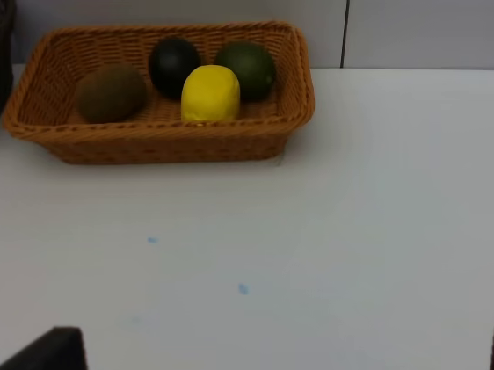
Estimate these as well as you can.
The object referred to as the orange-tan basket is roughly 0.290m long.
